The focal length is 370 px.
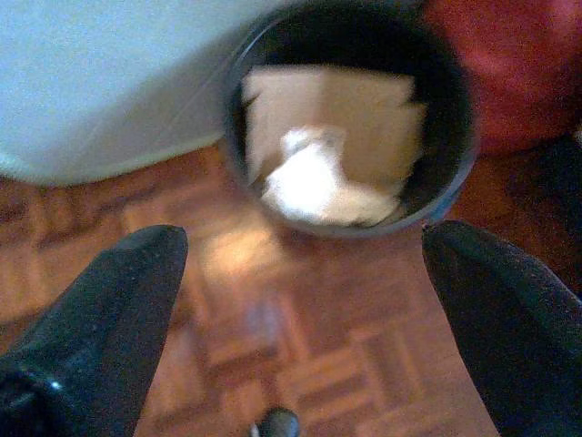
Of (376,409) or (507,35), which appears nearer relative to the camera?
(507,35)

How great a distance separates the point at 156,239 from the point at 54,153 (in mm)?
605

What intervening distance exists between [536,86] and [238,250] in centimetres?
50.8

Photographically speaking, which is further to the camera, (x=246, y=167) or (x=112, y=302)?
(x=246, y=167)

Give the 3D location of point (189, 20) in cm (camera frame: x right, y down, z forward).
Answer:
(-11.1, -21.4, 40.6)

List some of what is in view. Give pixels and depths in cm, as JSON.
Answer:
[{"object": "wooden parquet floor", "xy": [300, 364], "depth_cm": 64.3}]

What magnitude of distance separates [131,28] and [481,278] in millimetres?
430

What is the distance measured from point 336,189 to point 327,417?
405mm

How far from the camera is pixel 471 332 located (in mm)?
80

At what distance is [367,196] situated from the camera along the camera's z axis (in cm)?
50.2

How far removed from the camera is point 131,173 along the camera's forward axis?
0.70m

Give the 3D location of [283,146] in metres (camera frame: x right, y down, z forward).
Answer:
(-0.010, -0.096, 0.517)

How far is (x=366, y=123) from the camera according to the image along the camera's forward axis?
1.692 ft

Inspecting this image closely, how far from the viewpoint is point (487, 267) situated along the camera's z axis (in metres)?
0.07

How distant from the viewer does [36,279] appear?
677 millimetres

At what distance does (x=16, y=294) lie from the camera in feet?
2.21

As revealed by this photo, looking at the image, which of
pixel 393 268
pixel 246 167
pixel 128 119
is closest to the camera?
pixel 246 167

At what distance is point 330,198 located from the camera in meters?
0.49
